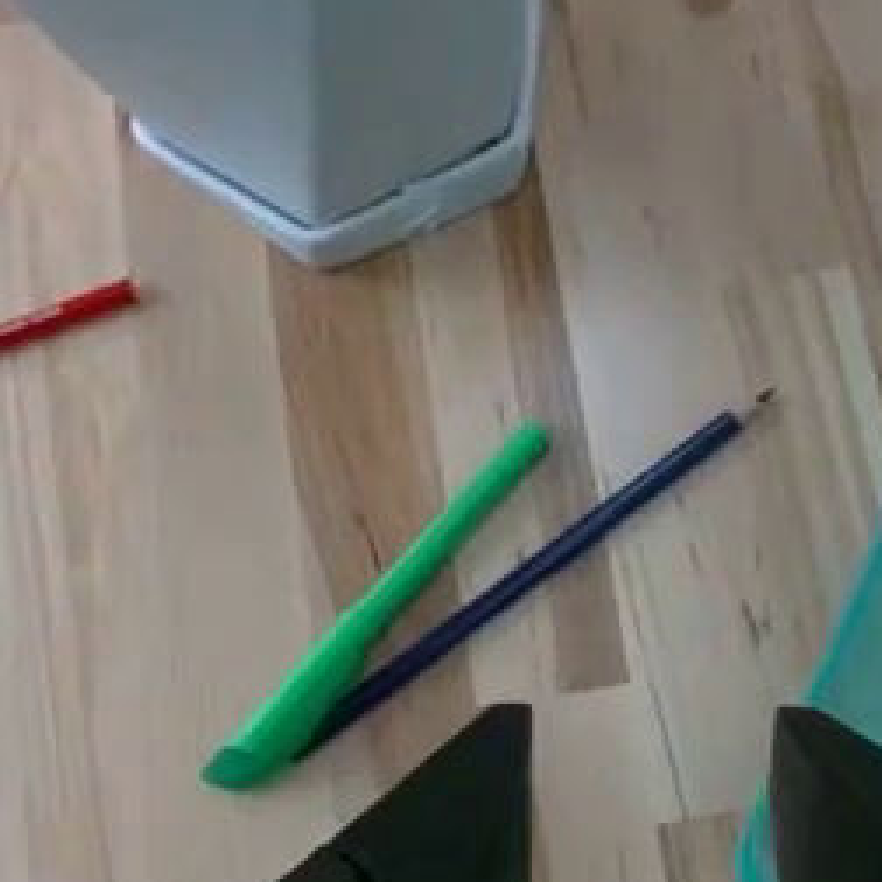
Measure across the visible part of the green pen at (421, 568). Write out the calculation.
True size ≈ 13.4 cm
Endpoints: (229, 786), (544, 430)
Size in pixels = √((544 − 229)² + (786 − 430)²) = 475 px
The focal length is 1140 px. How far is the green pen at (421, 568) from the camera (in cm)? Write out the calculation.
Depth = focal length × true size ÷ size in pixels = 1140 × 13.4 ÷ 475 = 32.2 cm
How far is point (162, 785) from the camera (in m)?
0.319
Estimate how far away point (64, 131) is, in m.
0.363
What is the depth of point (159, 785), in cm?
31.9
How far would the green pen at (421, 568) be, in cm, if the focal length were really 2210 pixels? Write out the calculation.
Depth = focal length × true size ÷ size in pixels = 2210 × 13.4 ÷ 475 = 62.3 cm
